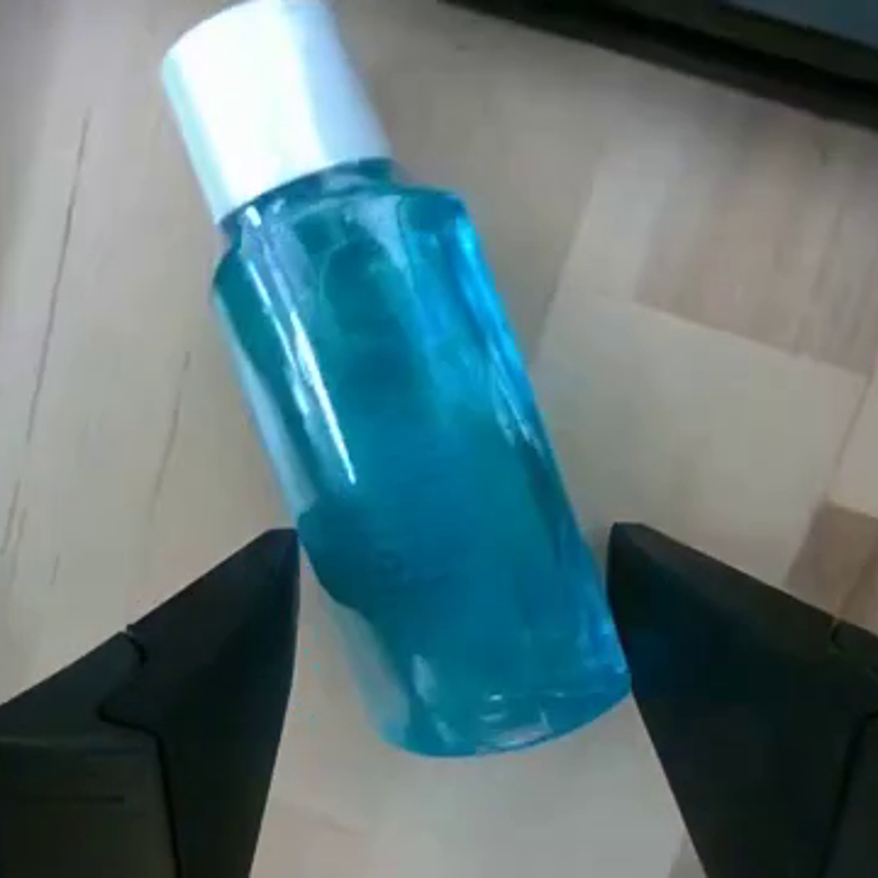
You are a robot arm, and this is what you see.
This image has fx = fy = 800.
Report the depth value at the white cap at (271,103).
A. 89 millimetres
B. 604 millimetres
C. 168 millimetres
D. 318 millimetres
A
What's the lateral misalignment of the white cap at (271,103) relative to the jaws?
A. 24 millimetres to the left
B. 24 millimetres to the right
A
